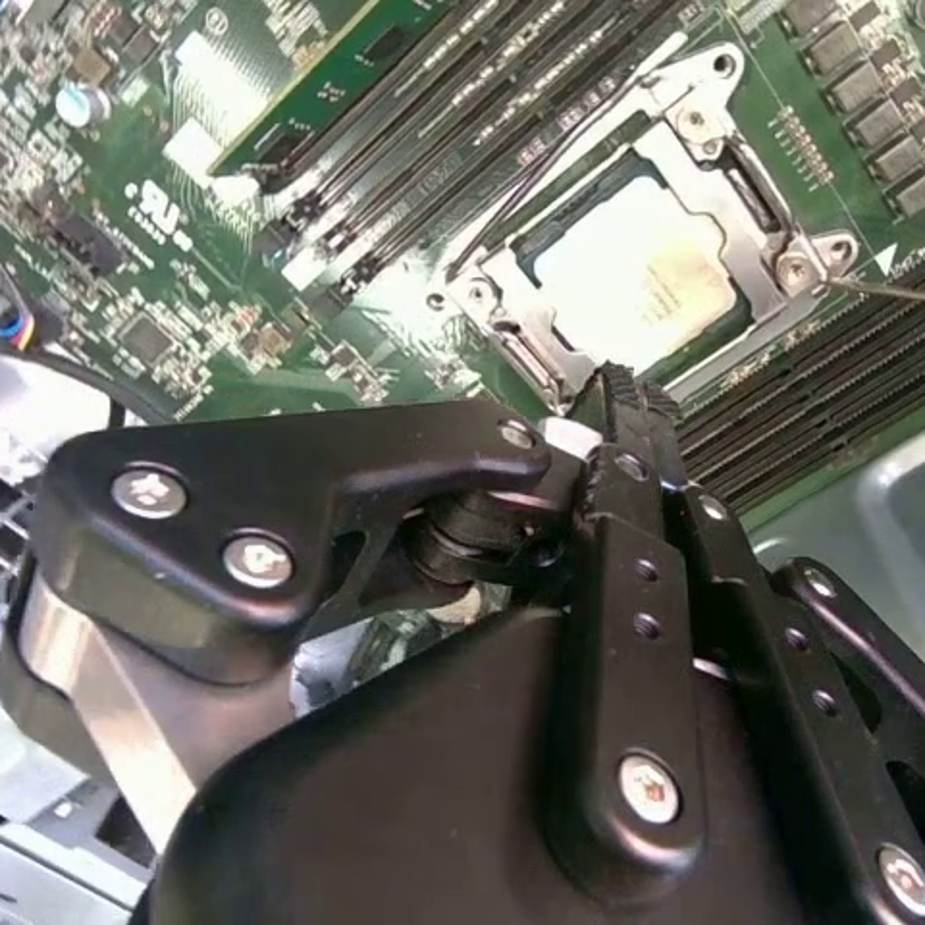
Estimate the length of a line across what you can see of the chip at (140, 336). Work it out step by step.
Actual span ~ 1.3 cm
Opposite edges: (127, 323), (161, 357)
Span in pixels = sqrt((161 - 127)**2 + (357 - 323)**2) = 48 px
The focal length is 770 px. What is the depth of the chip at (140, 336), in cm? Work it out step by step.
Distance = focal length * actual span / span in pixels = 770 * 1.3 / 48 = 20.9 cm
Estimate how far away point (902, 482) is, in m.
0.225
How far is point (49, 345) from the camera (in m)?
0.221
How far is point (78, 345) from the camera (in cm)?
22.1
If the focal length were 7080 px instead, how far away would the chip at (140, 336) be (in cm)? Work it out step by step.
Distance = focal length * actual span / span in pixels = 7080 * 1.3 / 48 = 191.8 cm
